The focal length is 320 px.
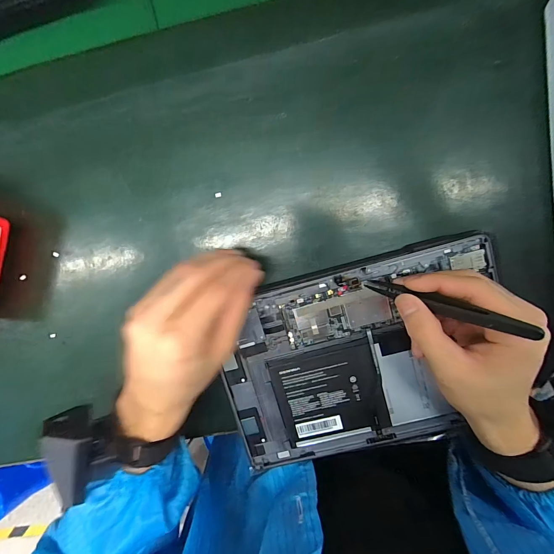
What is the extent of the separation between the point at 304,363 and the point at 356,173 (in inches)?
7.22

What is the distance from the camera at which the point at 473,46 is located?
26.9 centimetres

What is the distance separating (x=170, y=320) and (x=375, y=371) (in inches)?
7.37

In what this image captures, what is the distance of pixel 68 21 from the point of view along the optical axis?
0.973 feet

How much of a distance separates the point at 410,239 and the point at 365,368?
126mm

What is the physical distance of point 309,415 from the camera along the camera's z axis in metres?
0.304

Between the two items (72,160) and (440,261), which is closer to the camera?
(440,261)

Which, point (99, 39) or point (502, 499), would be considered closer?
point (502, 499)

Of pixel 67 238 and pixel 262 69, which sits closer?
pixel 262 69

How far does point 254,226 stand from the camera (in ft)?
1.003

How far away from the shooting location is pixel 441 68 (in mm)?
276

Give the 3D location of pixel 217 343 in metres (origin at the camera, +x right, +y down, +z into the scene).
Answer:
(-0.044, 0.049, 0.236)

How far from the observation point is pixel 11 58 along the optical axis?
0.302m

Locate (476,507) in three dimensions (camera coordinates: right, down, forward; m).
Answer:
(0.149, 0.172, 0.237)

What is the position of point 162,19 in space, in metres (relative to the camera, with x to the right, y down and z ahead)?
(-0.105, -0.236, 0.291)

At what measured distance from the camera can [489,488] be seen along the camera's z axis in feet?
0.841

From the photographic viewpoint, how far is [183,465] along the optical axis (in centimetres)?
29.6

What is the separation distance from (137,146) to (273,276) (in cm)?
17.9

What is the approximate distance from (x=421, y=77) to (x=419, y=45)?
24 millimetres

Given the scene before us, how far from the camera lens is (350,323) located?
11.34 inches

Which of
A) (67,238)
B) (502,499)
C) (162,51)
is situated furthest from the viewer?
(67,238)

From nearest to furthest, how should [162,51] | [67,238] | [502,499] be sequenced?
[502,499] < [162,51] < [67,238]
